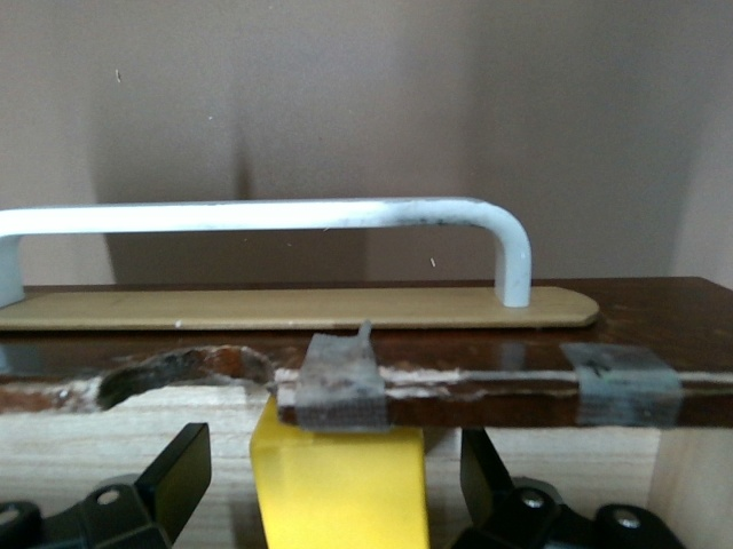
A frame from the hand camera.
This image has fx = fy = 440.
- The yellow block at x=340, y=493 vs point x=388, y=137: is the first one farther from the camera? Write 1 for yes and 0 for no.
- 0
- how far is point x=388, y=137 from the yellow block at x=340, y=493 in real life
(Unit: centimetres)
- ~19.6 cm
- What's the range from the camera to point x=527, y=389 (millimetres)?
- ~99 mm
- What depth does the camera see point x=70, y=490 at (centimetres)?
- ~19.7 cm
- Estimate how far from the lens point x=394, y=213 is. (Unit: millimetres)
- ~119 mm
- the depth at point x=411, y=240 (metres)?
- ~0.280 m
